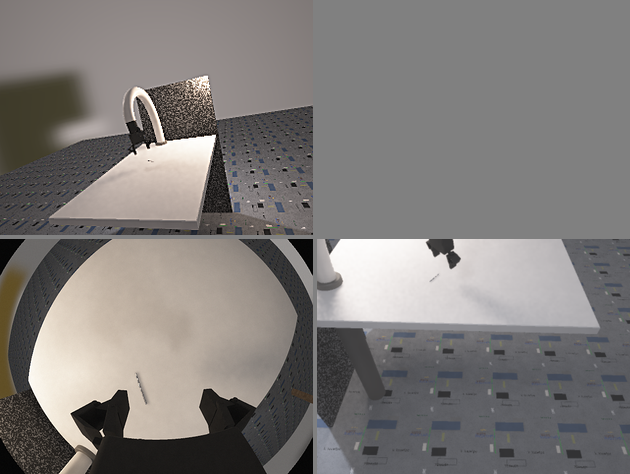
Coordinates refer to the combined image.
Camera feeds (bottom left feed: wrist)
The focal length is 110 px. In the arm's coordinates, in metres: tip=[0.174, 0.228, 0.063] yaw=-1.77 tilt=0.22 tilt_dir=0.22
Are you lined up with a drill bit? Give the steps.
Drill bit: pixel (141, 390)
Spot straight below the gripper: (166, 379)
Error right in the picture ≈ -0.040 m
Error up in the picture ≈ -0.020 m
Picture right, in the arm's axes = (cos(yaw), sin(yaw)) = (cos(-1.77), sin(-1.77)) = (-0.198, -0.980)
Picture up, in the arm's axes = (-sin(yaw), cos(yaw)) = (0.980, -0.198)
Move = error right × picture right + error up × picture up = -0.040 × (-0.198, -0.980) + (-0.020) × (0.980, -0.198) = (-0.012, 0.043) m
Target = tip + move = (0.174, 0.228) + (-0.012, 0.043) = (0.162, 0.271) m
Length of the move = √((-0.012)² + 0.043²) = 0.045 m
Lined up (within 0.02 m)? 0.045 ≥ 0.02, so no
